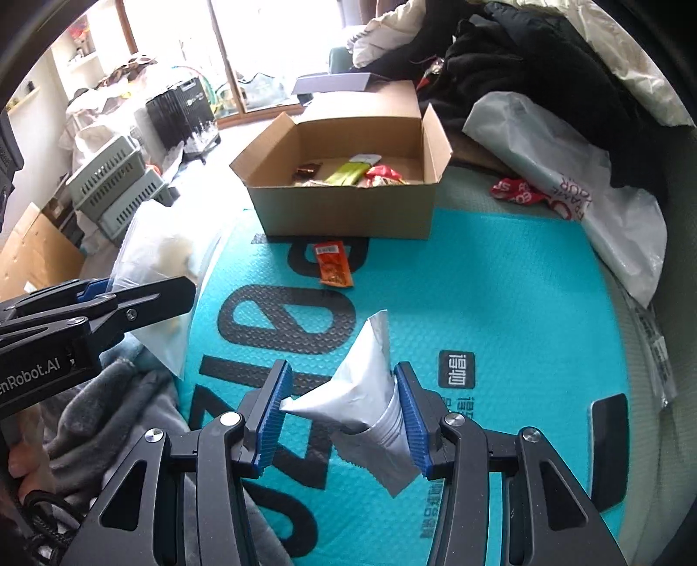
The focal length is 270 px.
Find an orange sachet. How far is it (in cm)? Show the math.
Position in the image: (335, 272)
Endpoints: (319, 268), (347, 262)
Size in pixels = √((347 − 319)² + (268 − 262)²) = 29 px
Real size ≈ 3.4 cm
Depth = focal length × real size / size in pixels = 270 × 3.4 / 29 = 31.7 cm
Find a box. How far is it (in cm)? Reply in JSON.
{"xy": [381, 120], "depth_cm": 40.3}
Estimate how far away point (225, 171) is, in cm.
137.9
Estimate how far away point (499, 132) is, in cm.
31.6
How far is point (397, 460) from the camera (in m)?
0.099
